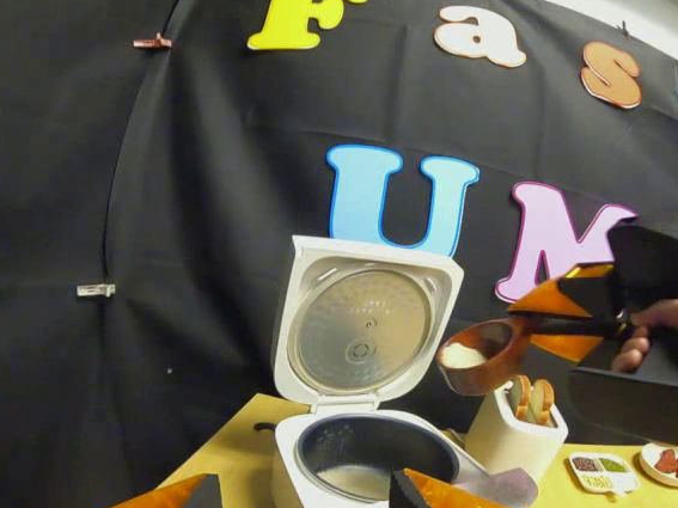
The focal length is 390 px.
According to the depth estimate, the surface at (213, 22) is 32.1 inches from the camera.
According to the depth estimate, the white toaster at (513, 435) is 18.5 inches from the camera.
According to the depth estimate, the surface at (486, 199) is 31.0 inches from the camera.
